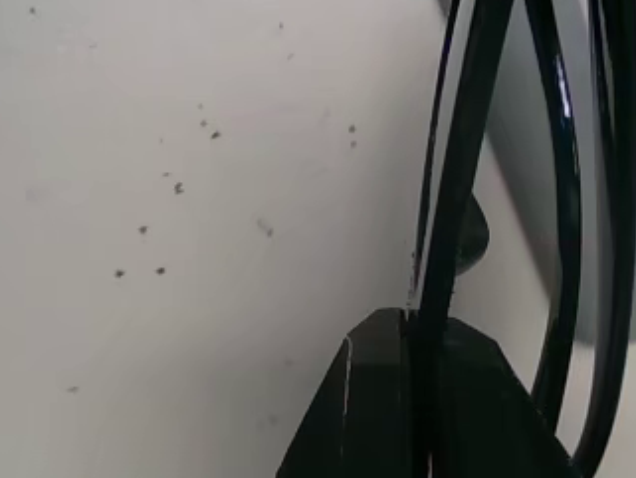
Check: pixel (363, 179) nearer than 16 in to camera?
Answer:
yes
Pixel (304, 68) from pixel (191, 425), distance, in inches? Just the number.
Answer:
3.8
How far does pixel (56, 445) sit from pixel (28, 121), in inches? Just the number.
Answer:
3.2
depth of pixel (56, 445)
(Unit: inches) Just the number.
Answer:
7.7
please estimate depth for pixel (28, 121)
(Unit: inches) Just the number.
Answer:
7.2
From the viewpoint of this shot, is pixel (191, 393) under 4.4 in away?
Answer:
no
